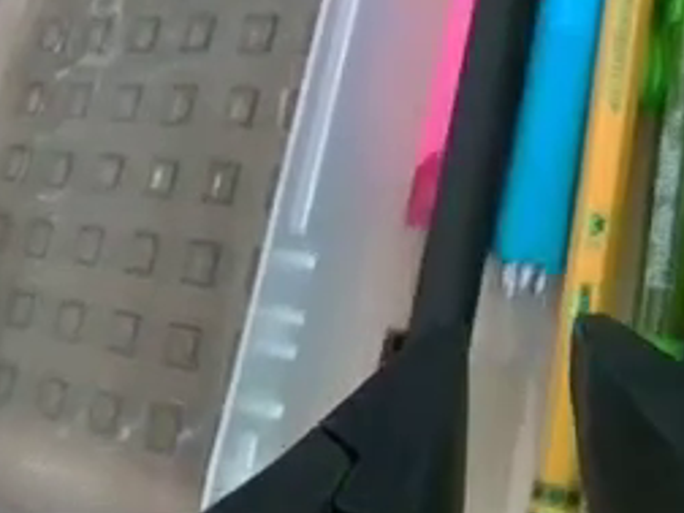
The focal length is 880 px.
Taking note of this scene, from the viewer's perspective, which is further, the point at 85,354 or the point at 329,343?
the point at 85,354

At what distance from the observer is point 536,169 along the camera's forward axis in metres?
0.134

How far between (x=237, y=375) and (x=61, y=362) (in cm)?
8.1

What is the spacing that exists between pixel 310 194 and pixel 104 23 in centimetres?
10.8

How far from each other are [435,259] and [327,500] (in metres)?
0.078

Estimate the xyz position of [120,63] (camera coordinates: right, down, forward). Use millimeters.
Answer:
(-51, -46, 211)

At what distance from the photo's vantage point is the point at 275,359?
135 mm

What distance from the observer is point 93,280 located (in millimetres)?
201

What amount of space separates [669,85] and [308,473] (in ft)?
0.291

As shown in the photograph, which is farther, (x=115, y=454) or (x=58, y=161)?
(x=58, y=161)

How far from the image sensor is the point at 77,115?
0.215 metres

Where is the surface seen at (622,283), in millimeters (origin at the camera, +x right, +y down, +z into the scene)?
(42, 4, 128)

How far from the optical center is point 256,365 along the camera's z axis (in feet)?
0.439

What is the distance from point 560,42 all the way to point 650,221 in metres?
0.032

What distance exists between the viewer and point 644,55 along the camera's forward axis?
130 mm

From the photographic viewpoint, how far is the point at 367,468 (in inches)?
2.70

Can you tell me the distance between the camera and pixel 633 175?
0.130 metres

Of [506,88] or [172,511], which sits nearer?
[506,88]

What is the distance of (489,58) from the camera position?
0.139m

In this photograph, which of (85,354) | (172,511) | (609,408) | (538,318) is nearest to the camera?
(609,408)

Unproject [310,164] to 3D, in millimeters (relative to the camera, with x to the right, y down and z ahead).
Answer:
(-4, -14, 136)

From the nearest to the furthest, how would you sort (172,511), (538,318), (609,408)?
(609,408) < (538,318) < (172,511)

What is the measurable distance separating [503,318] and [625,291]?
0.065 feet
